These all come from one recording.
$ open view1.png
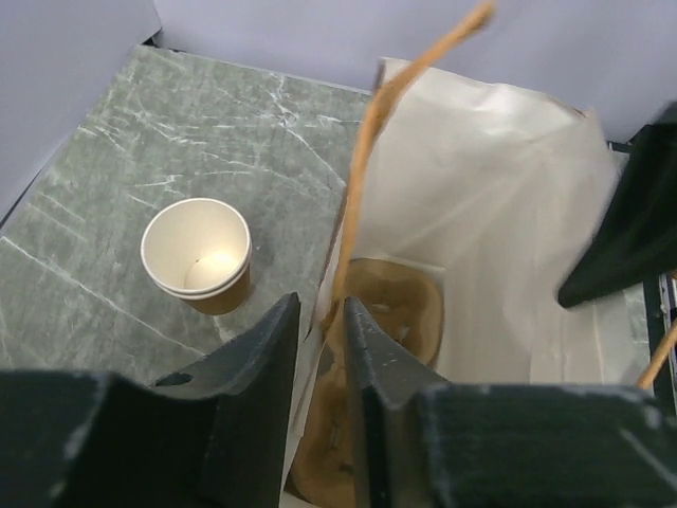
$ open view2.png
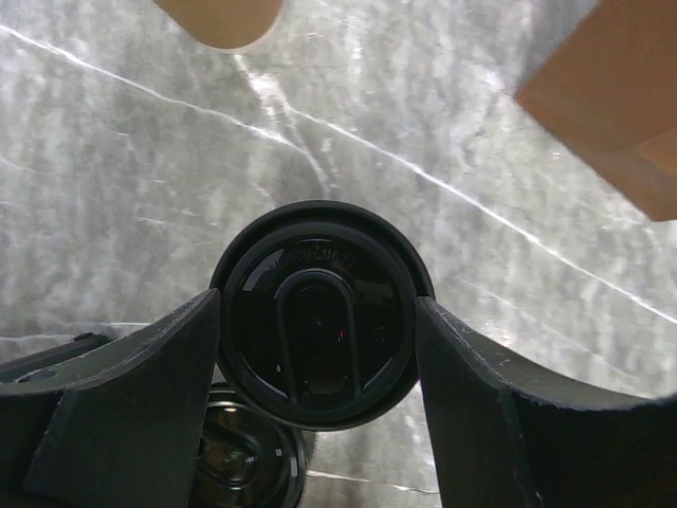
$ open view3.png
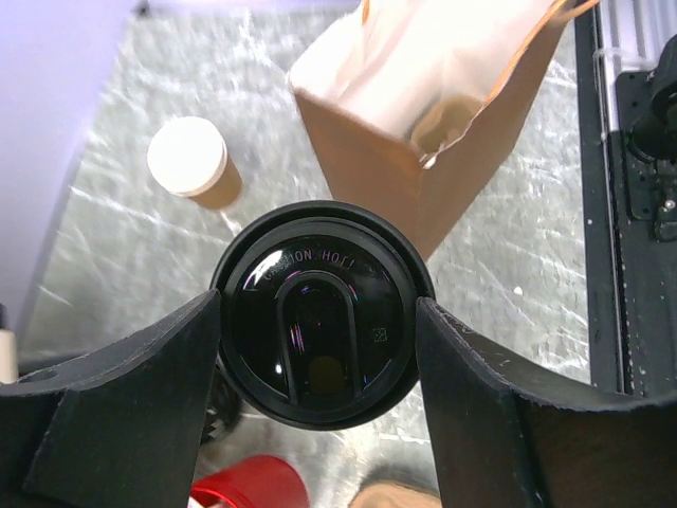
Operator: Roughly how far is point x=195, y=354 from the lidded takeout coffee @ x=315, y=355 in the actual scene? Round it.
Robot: 0.05 metres
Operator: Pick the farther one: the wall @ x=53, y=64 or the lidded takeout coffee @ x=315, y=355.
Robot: the wall
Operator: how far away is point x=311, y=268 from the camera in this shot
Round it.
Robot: 0.15 metres
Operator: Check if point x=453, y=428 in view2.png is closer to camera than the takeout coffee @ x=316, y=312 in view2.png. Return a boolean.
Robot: true
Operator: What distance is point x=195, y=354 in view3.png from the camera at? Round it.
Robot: 0.12 metres
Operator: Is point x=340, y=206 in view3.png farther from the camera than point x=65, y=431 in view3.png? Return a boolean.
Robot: true
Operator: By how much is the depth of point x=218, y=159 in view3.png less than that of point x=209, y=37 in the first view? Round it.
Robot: 0.14 metres
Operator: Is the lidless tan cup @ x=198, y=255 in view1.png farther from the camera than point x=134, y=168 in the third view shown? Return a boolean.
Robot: false
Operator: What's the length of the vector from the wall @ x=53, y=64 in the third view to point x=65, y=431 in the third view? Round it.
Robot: 0.70 metres
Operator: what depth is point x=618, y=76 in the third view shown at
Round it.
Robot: 0.52 metres
